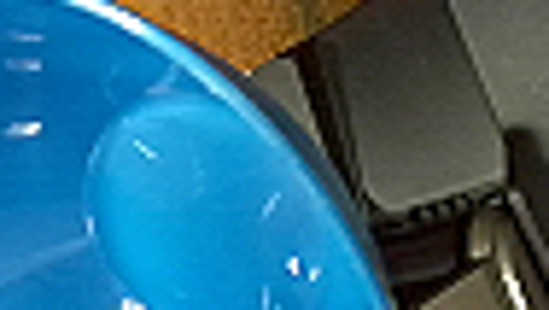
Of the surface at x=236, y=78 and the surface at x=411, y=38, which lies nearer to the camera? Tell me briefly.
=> That's the surface at x=236, y=78.
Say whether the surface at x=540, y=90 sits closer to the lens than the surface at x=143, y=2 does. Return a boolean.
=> true
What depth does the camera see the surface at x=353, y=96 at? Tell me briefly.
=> It's about 60.7 cm away.
